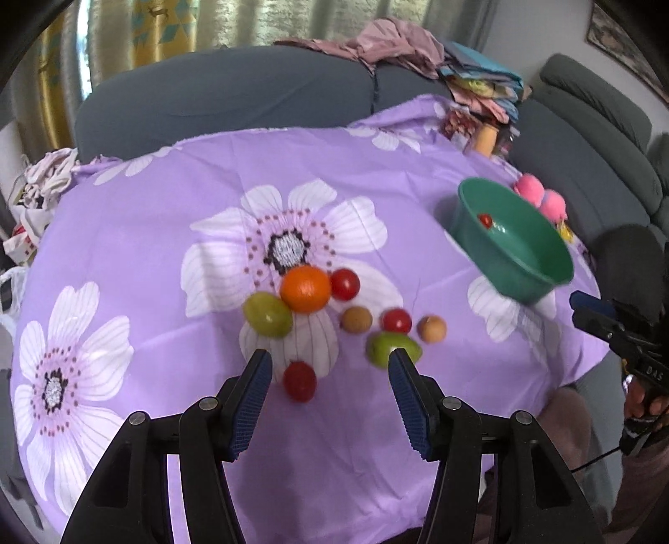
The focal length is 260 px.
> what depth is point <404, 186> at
38.1 cm
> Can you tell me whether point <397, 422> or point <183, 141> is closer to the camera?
Point <397, 422>
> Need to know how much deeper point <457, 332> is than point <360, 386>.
3.5 cm
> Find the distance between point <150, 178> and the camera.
31.7 cm
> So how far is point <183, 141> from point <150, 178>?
17.7 cm
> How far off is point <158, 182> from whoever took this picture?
31.3 cm
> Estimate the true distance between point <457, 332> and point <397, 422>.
11.3 cm
